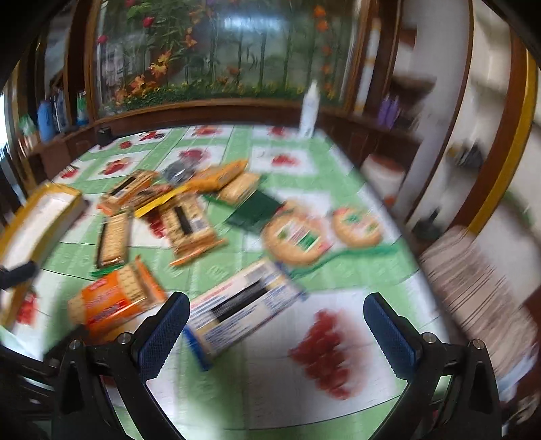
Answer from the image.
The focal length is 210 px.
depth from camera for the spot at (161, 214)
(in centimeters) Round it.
25 centimeters
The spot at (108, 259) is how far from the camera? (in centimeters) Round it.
18 centimeters
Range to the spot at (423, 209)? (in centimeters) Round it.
106 centimeters
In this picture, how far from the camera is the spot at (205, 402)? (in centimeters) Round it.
12 centimeters
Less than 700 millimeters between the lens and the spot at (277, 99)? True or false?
false
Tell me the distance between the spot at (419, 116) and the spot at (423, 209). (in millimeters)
742 millimeters
